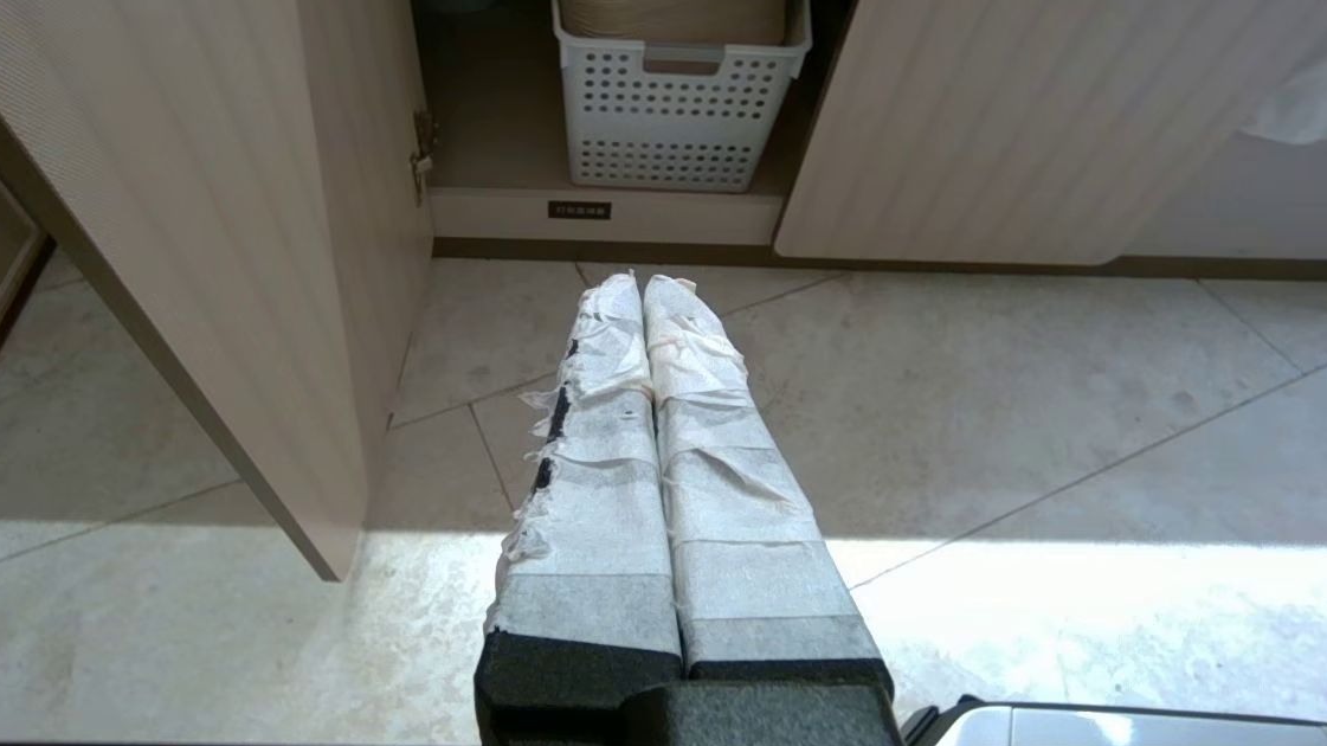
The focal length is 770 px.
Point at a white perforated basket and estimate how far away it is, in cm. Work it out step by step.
Location: (672, 105)
Edges: (564, 98), (798, 72)
Size in pixels = √((798 - 564)² + (98 - 72)²) = 235 px
Real size ≈ 24.2 cm
Depth = focal length × real size / size in pixels = 770 × 24.2 / 235 = 79.3 cm
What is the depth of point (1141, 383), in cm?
87.9
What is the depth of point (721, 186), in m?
0.924
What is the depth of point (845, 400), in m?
0.860
